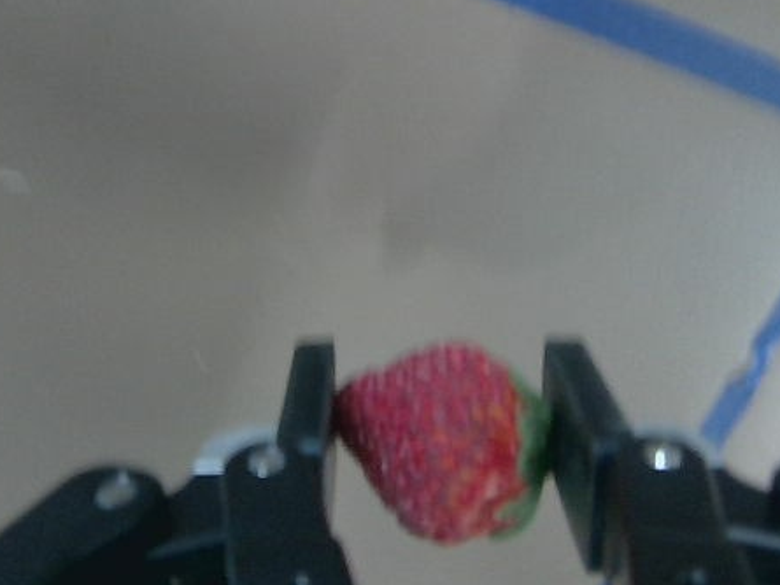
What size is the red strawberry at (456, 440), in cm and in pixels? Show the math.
Physical size ~ 3.4 cm
Edge pixels: (402, 358), (514, 529)
Apparent size = sqrt((514 - 402)**2 + (529 - 358)**2) = 204 px
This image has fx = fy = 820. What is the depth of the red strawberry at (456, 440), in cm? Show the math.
Depth = focal length * physical size / apparent size = 820 * 3.4 / 204 = 13.7 cm
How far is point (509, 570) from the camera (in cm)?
20.0
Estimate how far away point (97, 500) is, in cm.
10.1
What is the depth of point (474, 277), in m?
0.161
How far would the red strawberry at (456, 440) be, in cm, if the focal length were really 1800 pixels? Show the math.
Depth = focal length * physical size / apparent size = 1800 * 3.4 / 204 = 30.0 cm
